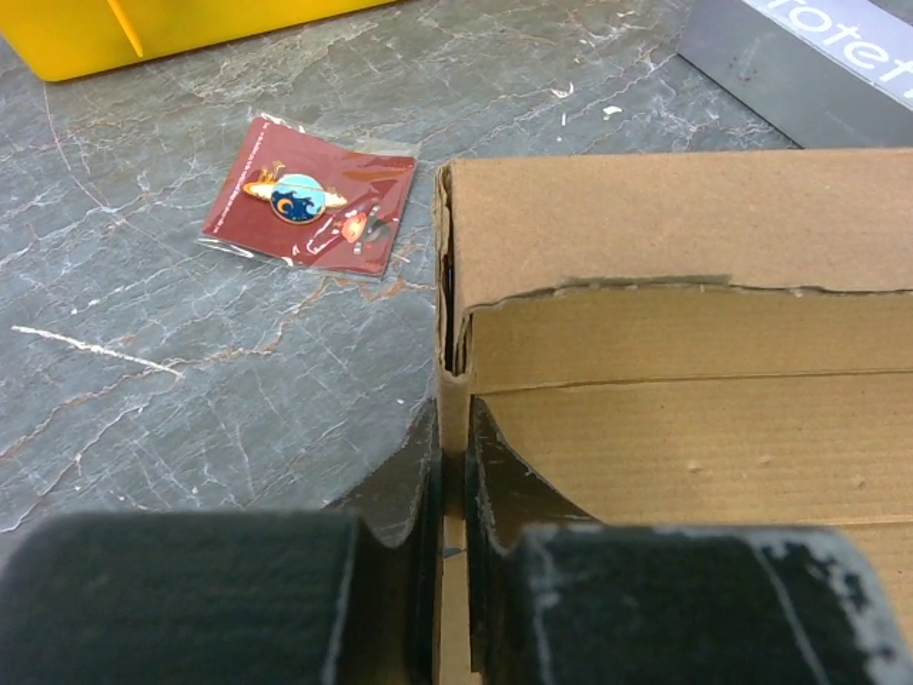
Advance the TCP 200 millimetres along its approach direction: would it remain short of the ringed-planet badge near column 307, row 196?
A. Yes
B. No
B
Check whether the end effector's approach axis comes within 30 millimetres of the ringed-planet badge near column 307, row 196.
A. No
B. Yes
A
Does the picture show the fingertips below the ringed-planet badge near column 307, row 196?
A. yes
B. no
A
